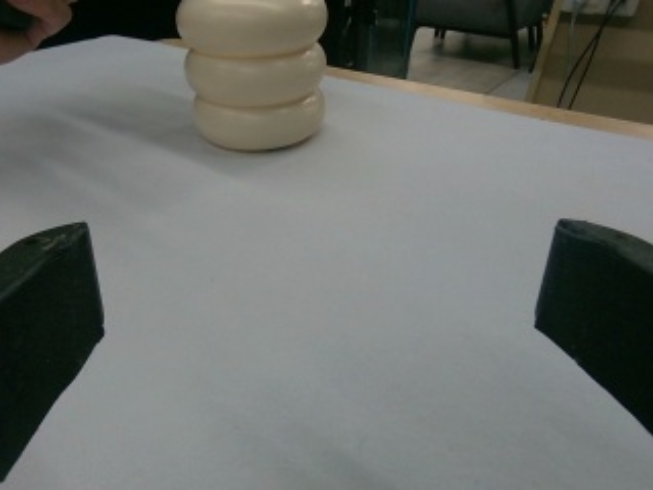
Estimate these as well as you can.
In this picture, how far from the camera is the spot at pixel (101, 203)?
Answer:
260 mm
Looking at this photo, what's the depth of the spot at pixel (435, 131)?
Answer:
360 mm
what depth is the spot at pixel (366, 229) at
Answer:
246 mm
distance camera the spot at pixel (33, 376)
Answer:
63 mm
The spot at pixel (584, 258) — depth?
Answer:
83 mm
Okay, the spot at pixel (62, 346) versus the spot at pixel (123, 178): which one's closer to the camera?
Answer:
The spot at pixel (62, 346)
